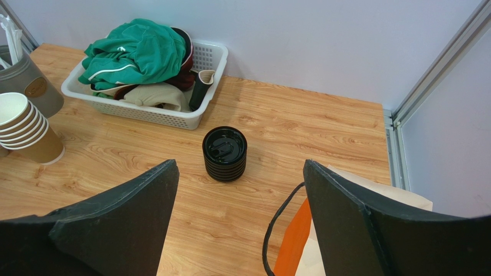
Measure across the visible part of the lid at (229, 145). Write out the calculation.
Actual size ~ 8.9 cm
Edge pixels: (202, 145), (246, 145)
Size in the image = 246 - 202 = 44 px
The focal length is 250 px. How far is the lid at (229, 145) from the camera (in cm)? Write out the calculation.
Depth = focal length * actual size / size in the image = 250 * 8.9 / 44 = 50.6 cm
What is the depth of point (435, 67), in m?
0.558
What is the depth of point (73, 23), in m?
0.732
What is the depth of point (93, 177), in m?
0.551
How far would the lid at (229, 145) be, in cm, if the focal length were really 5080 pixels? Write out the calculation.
Depth = focal length * actual size / size in the image = 5080 * 8.9 / 44 = 1027.5 cm
